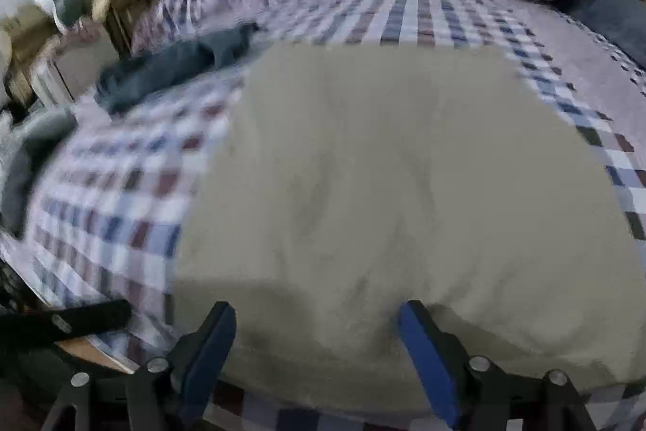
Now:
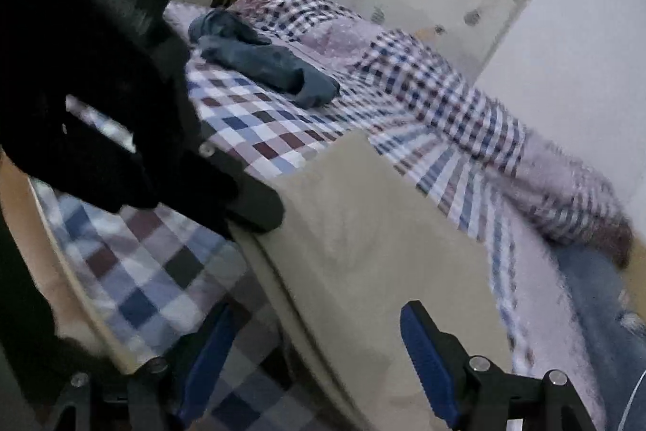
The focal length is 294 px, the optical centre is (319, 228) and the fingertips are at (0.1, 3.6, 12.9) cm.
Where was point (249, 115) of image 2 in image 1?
[170, 124]
